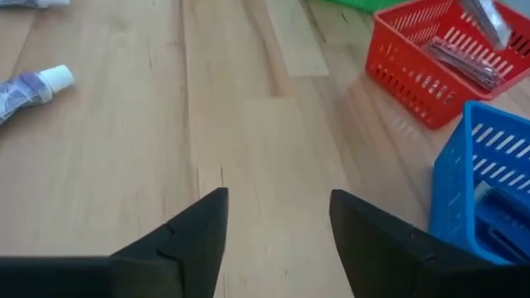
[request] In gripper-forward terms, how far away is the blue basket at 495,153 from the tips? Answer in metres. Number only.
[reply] 0.101
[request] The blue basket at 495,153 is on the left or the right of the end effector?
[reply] right
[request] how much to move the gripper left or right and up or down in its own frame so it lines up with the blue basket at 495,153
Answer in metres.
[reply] 0.161 to the right and 0.022 down
